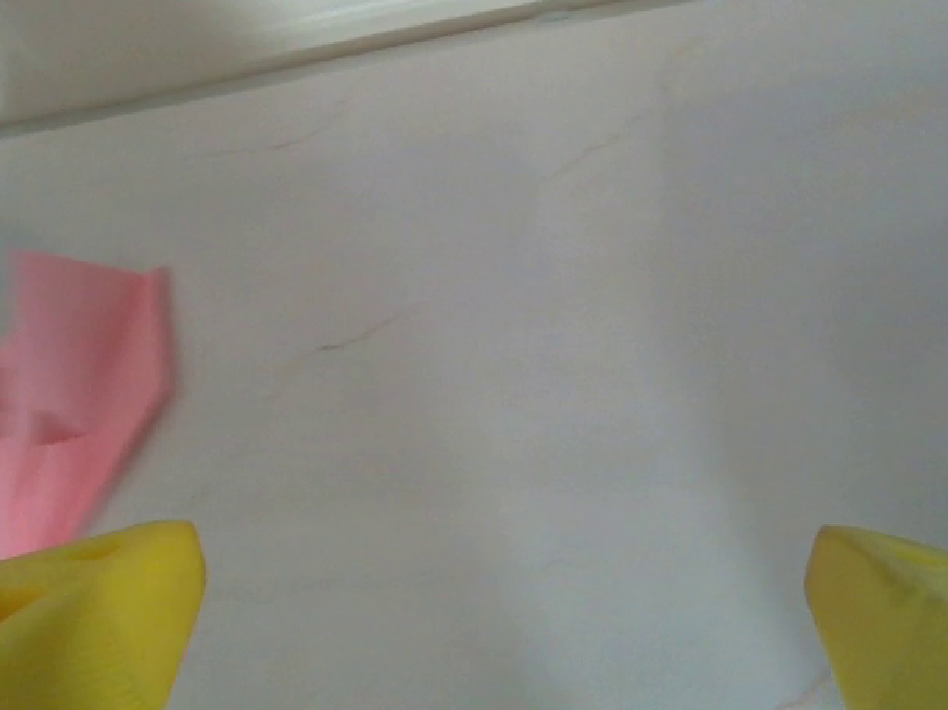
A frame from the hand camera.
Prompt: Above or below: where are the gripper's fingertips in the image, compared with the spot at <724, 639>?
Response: above

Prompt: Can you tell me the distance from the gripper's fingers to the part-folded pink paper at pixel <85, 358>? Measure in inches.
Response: 13.9 in

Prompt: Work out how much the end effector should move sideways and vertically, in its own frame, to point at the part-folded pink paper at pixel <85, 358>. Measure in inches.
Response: 9.5 in to the left, then 3.8 in down

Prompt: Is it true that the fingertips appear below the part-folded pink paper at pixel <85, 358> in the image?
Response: yes

